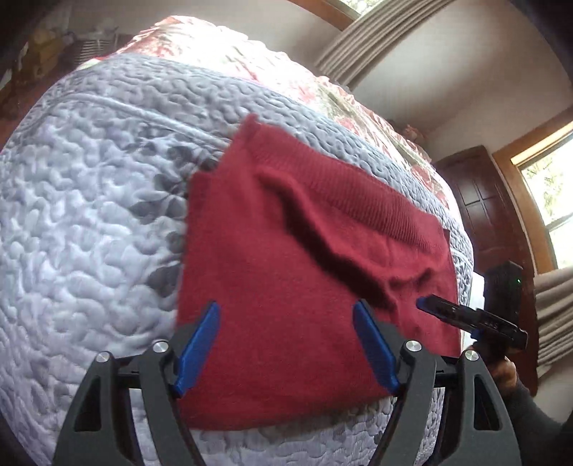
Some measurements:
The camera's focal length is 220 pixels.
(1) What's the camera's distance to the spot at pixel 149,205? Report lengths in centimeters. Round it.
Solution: 17 cm
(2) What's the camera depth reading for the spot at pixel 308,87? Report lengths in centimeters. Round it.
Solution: 81 cm
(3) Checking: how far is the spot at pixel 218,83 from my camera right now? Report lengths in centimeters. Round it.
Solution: 24 cm
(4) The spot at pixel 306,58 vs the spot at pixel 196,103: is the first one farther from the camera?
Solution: Yes
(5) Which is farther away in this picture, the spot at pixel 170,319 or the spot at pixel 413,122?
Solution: The spot at pixel 413,122
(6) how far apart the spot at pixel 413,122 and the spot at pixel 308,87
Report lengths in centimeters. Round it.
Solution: 129 cm
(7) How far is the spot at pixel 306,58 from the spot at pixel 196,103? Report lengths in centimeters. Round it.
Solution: 148 cm
